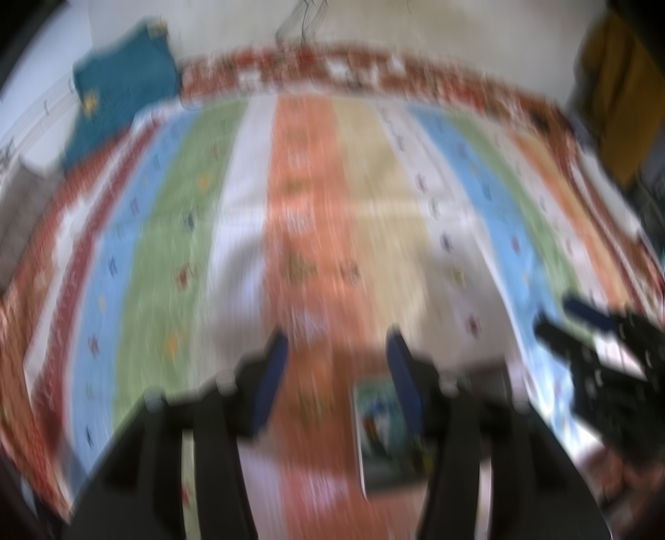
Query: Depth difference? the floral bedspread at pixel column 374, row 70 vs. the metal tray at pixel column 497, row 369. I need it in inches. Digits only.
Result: 16.4
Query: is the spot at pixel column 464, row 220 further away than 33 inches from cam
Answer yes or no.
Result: no
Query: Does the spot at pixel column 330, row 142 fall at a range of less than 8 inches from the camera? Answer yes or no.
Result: no
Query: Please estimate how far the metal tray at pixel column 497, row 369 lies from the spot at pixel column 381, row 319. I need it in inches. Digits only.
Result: 5.1
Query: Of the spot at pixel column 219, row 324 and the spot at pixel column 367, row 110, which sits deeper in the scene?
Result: spot at pixel column 367, row 110
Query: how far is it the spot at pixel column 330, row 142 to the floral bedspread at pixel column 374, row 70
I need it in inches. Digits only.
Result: 18.1
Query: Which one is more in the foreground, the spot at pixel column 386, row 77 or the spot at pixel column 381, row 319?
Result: spot at pixel column 381, row 319
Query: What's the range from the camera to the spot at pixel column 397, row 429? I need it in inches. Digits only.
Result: 5.9
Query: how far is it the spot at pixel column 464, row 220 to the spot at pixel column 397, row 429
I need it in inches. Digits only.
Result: 12.0
